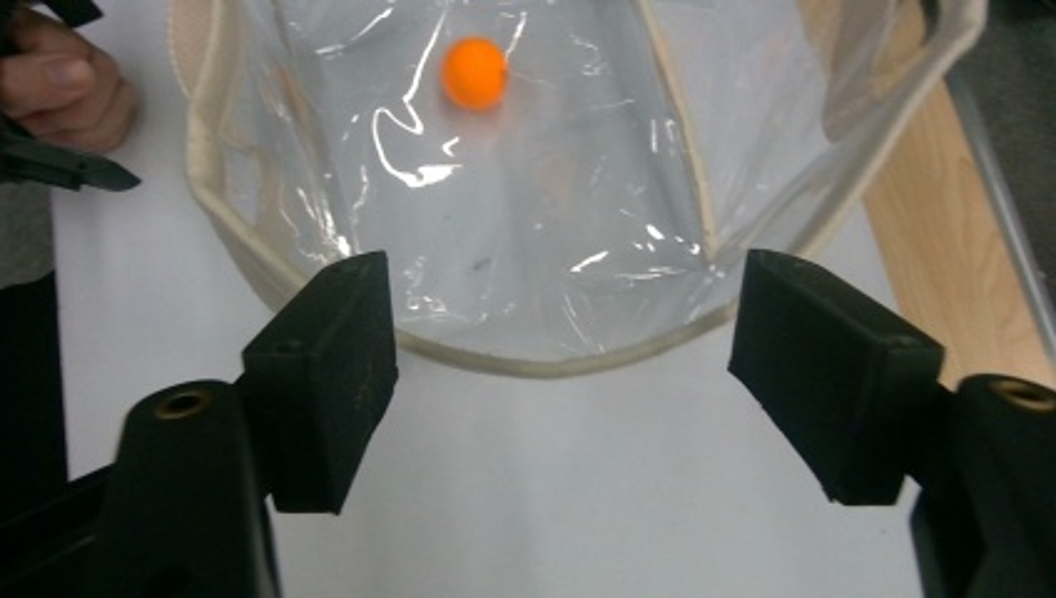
Edge to edge, the small orange ball spans 4.0 cm.
The vector from the small orange ball located at (474, 61) to the bag located at (681, 143) has a length of 13.8 cm.
